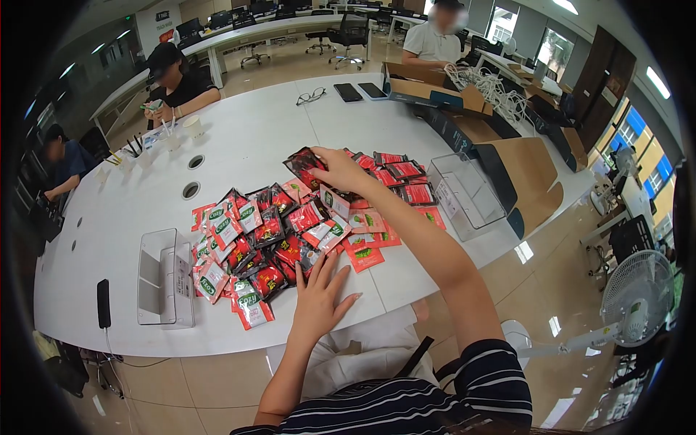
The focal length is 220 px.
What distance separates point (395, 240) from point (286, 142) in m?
0.418

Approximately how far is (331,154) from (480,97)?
0.644 metres

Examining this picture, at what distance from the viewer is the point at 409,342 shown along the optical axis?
53.4 centimetres

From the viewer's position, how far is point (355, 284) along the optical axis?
16.00 inches

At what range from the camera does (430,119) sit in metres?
0.688

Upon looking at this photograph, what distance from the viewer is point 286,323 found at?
35.0cm

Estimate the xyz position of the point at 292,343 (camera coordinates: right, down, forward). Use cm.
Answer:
(-10.0, 21.2, 31.9)

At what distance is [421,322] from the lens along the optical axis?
1.860 ft

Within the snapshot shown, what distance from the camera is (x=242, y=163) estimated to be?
1.815 ft

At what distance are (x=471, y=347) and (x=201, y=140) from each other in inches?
35.51

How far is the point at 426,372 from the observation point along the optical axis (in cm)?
43.9

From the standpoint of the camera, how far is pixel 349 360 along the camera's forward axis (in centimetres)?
47.8

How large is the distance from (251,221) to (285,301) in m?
0.178

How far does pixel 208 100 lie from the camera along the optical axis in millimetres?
766

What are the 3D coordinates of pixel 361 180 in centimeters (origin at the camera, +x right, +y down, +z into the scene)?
(1.5, -5.6, 34.5)

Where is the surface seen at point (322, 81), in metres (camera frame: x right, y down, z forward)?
(-0.132, -0.600, 0.854)

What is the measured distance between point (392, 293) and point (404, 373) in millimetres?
264

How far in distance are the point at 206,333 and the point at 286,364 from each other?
171 millimetres
